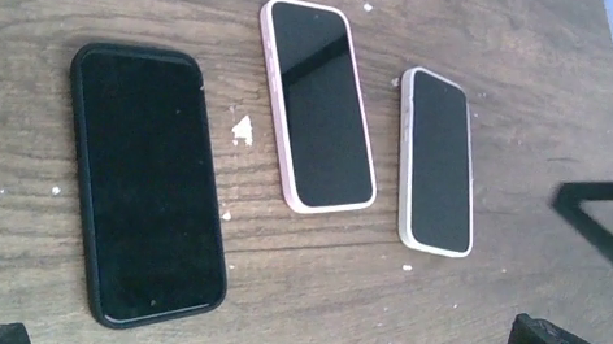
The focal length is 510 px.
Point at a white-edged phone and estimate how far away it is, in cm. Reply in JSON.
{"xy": [435, 136], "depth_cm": 41.9}
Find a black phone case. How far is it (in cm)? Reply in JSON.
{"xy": [126, 51], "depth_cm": 28.5}
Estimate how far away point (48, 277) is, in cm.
24.9
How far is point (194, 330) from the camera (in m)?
0.28
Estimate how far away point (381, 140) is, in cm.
40.0
